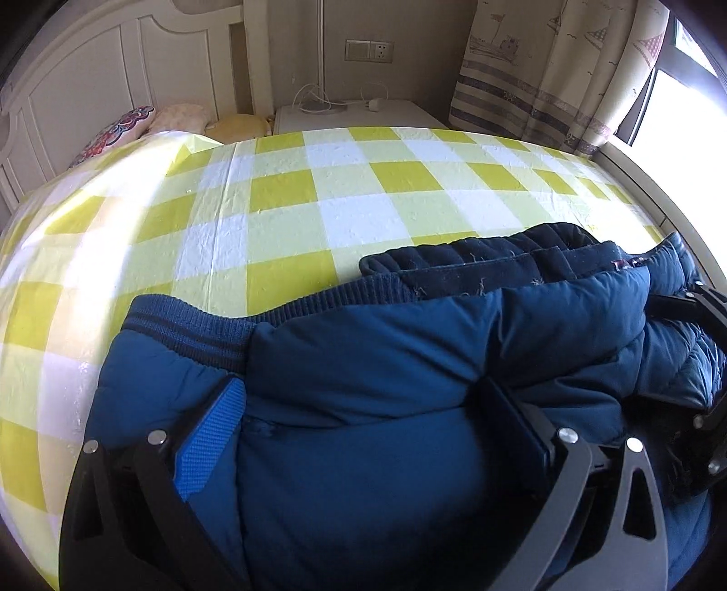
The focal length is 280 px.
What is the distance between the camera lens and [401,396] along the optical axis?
0.313 feet

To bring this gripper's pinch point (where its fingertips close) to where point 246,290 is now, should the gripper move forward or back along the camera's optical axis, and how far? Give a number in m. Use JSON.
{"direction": "forward", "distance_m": 0.026}

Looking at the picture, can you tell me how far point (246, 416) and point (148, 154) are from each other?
1.007ft

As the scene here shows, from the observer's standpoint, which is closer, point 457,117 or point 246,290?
point 246,290

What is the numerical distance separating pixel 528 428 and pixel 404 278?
3.30 inches

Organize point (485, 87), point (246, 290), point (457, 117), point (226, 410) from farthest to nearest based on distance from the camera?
point (457, 117) > point (485, 87) > point (246, 290) > point (226, 410)

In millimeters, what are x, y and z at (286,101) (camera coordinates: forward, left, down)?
(769, 266, -693)

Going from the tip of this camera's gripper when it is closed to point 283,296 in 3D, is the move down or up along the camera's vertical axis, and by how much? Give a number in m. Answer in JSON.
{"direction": "up", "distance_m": 0.037}

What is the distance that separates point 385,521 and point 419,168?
0.274m

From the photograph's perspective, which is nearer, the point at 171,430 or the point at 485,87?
the point at 171,430

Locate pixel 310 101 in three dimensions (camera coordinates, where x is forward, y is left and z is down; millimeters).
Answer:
(780, 181, -687)

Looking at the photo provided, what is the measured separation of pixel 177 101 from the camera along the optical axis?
0.599m

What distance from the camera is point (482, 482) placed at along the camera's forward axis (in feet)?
0.246

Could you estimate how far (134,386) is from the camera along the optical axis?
0.242ft

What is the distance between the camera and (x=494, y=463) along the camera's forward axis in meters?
0.079

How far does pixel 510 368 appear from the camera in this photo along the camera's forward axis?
99mm

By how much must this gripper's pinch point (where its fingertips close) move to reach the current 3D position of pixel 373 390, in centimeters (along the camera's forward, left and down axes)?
(-3.7, -0.4, -0.4)

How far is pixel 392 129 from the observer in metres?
0.312

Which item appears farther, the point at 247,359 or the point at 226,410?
the point at 247,359

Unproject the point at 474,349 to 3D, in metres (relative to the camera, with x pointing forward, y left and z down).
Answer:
(0.100, -0.043, 0.019)

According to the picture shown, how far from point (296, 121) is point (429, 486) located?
87.7 centimetres

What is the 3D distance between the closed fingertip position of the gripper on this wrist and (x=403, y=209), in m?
0.134

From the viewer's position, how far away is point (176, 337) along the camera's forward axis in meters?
0.098

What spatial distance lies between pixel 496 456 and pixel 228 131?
90.0 centimetres

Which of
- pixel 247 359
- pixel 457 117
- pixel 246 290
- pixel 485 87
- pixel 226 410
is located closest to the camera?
pixel 226 410

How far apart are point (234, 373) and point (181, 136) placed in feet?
1.075

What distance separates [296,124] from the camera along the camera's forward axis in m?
0.669
